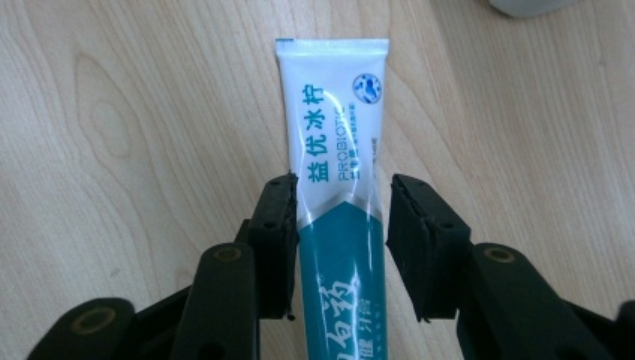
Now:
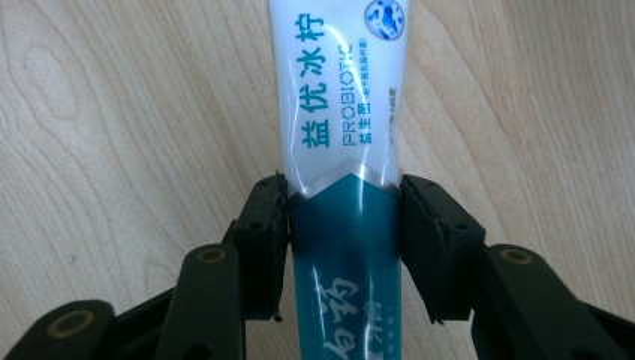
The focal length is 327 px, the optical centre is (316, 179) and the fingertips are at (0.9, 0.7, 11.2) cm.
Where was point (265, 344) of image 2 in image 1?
[276, 345]
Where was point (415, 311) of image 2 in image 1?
[396, 312]
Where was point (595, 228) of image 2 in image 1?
[532, 243]
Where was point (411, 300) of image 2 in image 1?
[392, 303]
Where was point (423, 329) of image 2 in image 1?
[402, 327]
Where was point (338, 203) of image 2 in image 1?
[335, 224]
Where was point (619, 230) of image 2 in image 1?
[549, 244]
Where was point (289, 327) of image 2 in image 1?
[297, 328]
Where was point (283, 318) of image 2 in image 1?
[295, 317]
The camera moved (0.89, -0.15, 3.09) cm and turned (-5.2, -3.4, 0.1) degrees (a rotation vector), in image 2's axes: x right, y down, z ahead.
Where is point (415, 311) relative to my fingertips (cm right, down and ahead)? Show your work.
Same point in image 1: (396, 312)
Lens distortion: small
Without the rotation = (396, 312) rotated by (5.2, 3.4, -0.1) degrees = (414, 280)
Shift in y = 280 - 311 = -31 px
Pixels from centre = 280 - 179 = 101 px
Depth = (focal length * move down - pixels from centre * move ahead) / shift = (327 * (-0.15) - 101 * 3.09) / (-31) = (-49.05 - 312.09) / (-31) = -361.14 / (-31) = 11.6 cm
Right of the camera = (x - centre x) * depth / focal length = (415 - 316) * 11.6 / 327 = 3.5 cm
Down from the camera = (y - centre y) * depth / focal length = (311 - 179) * 11.6 / 327 = 4.7 cm
Offset = (right, down, depth) - fingertips = (3.5, 4.7, 11.6) - (0.9, 0.7, 11.2) = (2.6, 4.0, 0.4) cm
Would the fingertips close on that exact spot? no
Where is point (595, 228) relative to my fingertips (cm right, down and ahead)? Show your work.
Same point in image 1: (532, 243)
Lens distortion: small
Without the rotation = (532, 243) rotated by (5.2, 3.4, -0.1) degrees = (558, 214)
Shift in x = 558 - 595 = -37 px
Pixels from centre = 558 - 316 = 242 px
Depth = (focal length * move right - pixels from centre * move ahead) / shift = (327 * 0.89 - 242 * 3.09) / (-37) = (291.03 - 747.78) / (-37) = -456.75 / (-37) = 12.3 cm
Right of the camera = (x - centre x) * depth / focal length = (595 - 316) * 12.3 / 327 = 10.5 cm
Down from the camera = (y - centre y) * depth / focal length = (228 - 179) * 12.3 / 327 = 1.8 cm
Offset = (right, down, depth) - fingertips = (10.5, 1.8, 12.3) - (0.9, 0.7, 11.2) = (9.6, 1.1, 1.1) cm
Would the fingertips close on that exact spot? no
